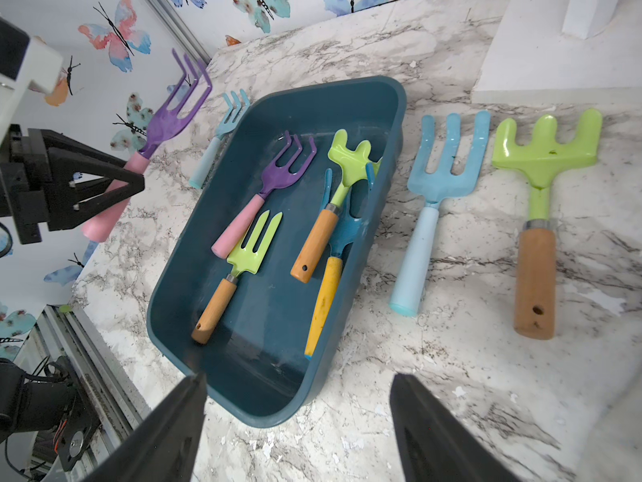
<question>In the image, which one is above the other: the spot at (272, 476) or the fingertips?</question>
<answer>the fingertips</answer>
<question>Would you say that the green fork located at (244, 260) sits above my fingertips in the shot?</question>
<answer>yes</answer>
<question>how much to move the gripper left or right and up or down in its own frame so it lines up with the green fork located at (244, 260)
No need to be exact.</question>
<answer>left: 0.06 metres, down: 0.10 metres</answer>
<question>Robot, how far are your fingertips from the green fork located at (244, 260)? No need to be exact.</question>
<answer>approximately 0.28 metres</answer>
